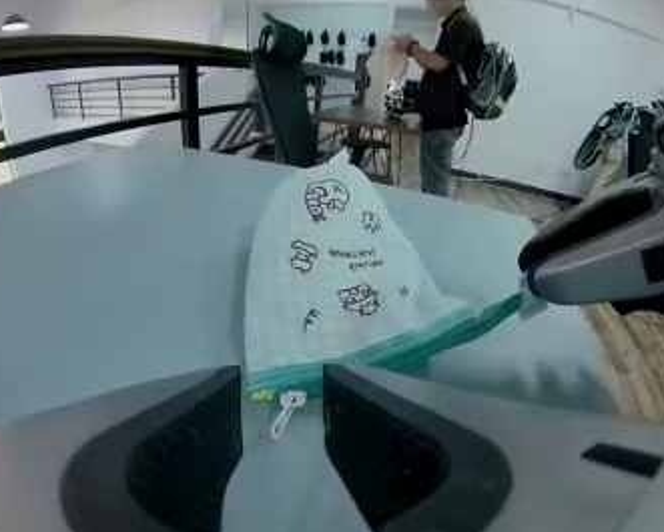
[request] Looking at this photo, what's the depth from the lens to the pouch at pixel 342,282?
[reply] 21.3 centimetres.
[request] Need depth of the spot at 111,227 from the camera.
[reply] 29.5 centimetres.
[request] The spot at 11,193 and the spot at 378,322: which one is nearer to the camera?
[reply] The spot at 378,322.
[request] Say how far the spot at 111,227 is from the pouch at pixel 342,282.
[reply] 27.8 centimetres.
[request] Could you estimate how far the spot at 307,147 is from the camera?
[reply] 122.6 centimetres.
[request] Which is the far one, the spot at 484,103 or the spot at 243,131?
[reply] The spot at 243,131.
